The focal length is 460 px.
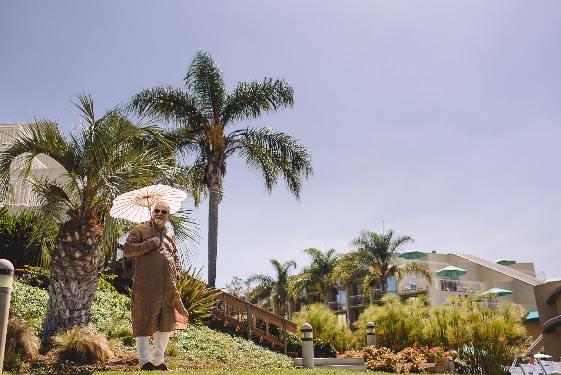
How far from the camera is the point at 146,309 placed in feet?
17.4

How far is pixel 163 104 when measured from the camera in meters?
16.9

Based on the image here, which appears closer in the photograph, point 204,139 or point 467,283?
point 204,139

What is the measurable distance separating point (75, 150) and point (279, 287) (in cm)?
3611

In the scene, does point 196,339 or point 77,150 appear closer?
point 77,150

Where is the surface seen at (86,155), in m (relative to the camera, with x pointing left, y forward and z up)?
(3.40, 7.97, 0.55)

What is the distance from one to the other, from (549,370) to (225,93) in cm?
1356

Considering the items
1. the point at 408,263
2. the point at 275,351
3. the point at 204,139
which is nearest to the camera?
the point at 275,351

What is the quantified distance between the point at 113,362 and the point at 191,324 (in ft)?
15.1

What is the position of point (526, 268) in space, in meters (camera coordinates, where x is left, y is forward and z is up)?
(-27.06, 50.36, -8.92)

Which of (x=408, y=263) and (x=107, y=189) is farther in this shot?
(x=408, y=263)

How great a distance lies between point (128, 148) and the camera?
8625 millimetres

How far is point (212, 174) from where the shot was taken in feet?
55.8

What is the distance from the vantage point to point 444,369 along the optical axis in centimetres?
1136

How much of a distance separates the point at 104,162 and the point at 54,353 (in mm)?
3113

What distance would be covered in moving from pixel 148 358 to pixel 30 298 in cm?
529

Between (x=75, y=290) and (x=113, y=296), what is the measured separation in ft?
12.0

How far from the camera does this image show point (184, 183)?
9.16m

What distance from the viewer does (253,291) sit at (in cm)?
4367

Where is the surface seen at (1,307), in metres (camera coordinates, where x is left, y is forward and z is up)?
(3.01, 4.93, -1.29)

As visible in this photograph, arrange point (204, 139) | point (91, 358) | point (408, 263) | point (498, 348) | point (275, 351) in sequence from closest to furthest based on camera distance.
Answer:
point (91, 358), point (498, 348), point (275, 351), point (204, 139), point (408, 263)

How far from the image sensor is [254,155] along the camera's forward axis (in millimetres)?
17846

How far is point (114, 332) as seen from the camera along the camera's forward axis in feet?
28.1
